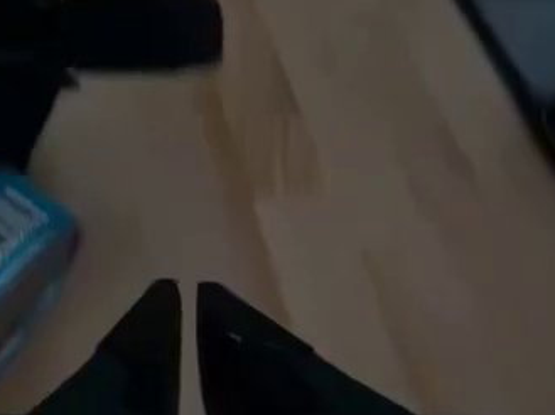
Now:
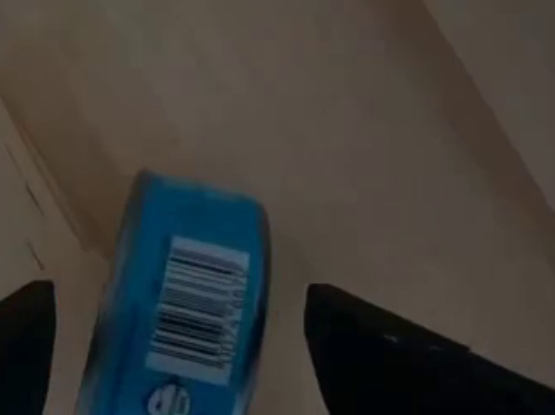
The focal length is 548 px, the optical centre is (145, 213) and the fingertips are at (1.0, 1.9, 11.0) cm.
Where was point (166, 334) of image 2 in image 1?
out of view
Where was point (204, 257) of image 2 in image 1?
[20, 202]
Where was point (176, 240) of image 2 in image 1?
[7, 188]
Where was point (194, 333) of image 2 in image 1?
out of view
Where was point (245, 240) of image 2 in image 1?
[47, 208]
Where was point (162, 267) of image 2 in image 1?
out of view
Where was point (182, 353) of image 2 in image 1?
out of view
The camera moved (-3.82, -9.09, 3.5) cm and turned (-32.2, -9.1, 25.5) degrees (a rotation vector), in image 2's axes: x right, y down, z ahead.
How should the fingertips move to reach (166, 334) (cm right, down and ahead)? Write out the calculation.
Same point in image 1: out of view, so can't triangulate
Depth by eye ≈ 10.4 cm
Right of the camera = (x − centre x) × depth / focal length = (166 − 145) × 10.4 / 548 = 0.4 cm
Down from the camera = (y − centre y) × depth / focal length = (334 − 213) × 10.4 / 548 = 2.3 cm
Offset = (right, down, depth) − fingertips = (0.4, 2.3, 10.4) − (1.0, 1.9, 11.0) = (-0.6, 0.4, -0.6) cm
Between the fingers? yes
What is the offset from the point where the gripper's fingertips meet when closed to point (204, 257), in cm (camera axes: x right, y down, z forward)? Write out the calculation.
Same point in image 1: (20, 202)
Lens distortion: small
Without the rotation = (20, 202) rotated by (32.2, 9.1, -25.5) degrees = (29, -83)
Shift in y = -83 − 257 = -340 px
Pixels from centre = -83 − 213 = -296 px
Depth = (focal length × move down − pixels from centre × move ahead) / shift = (548 × (-9.09) − (-296) × 3.5) / (-340) = (-4981.32 − (-1036)) / (-340) = -3945.32 / (-340) = 11.6 cm
Right of the camera = (x − centre x) × depth / focal length = (204 − 145) × 11.6 / 548 = 1.2 cm
Down from the camera = (y − centre y) × depth / focal length = (257 − 213) × 11.6 / 548 = 0.9 cm
Offset = (right, down, depth) − fingertips = (1.2, 0.9, 11.6) − (1.0, 1.9, 11.0) = (0.2, -1.0, 0.6) cm
Between the fingers? maybe
